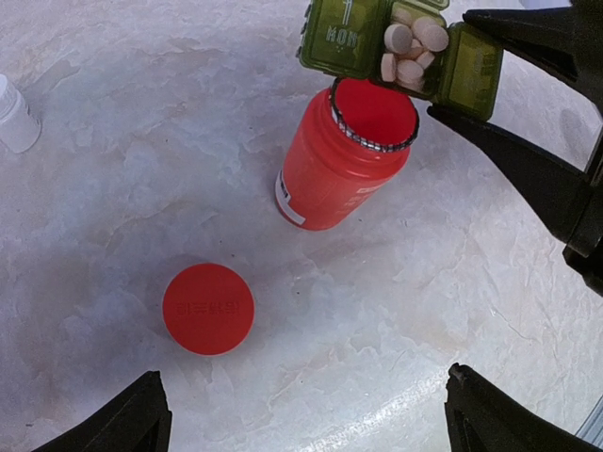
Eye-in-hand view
Expressed in the hand's own frame, the displacement to the small white bottle seen at [20, 127] is 19 centimeters left, 8 centimeters up and 11 centimeters forward.
Lining the jaws up with the red plastic bottle seen at [359, 127] requires a translation of 2 centimeters right and 7 centimeters up.
The planar move that aligns the end effector with the pill box seen at [344, 30] is 1 centimeter right and 11 centimeters up.
Along where the gripper points, the separation between its tips and the pill box seen at [344, 30] is 7 centimeters.
In the gripper's forward direction, the gap from the tips to the red plastic bottle seen at [359, 127] measures 7 centimeters.
